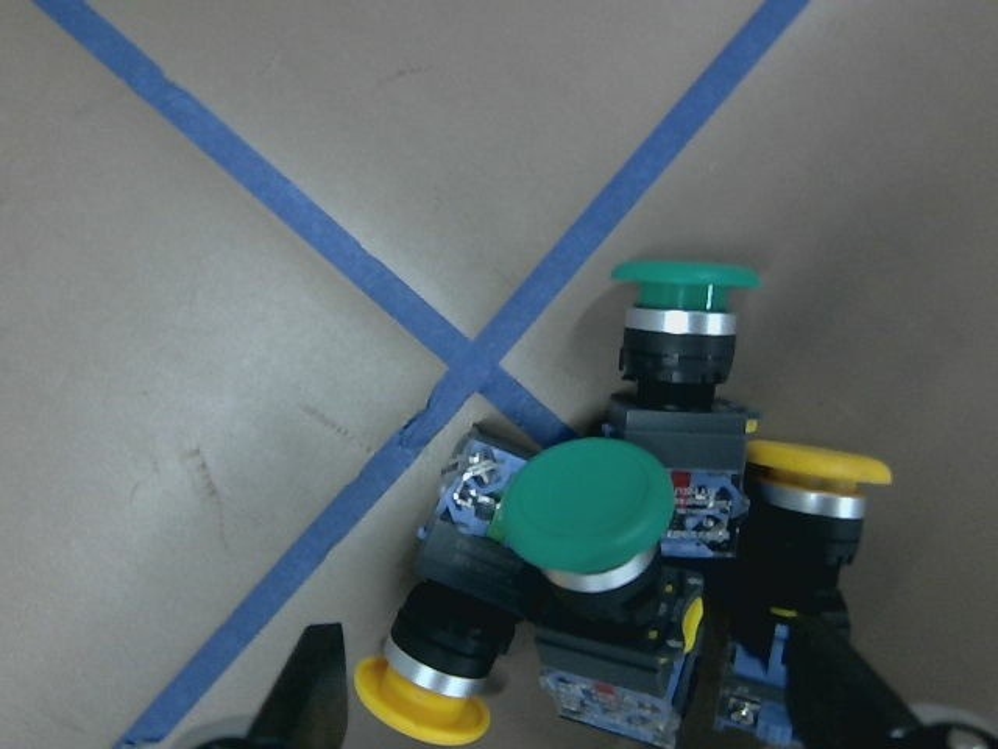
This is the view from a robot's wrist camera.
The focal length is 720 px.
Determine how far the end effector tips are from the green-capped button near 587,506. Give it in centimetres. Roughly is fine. 3 cm.
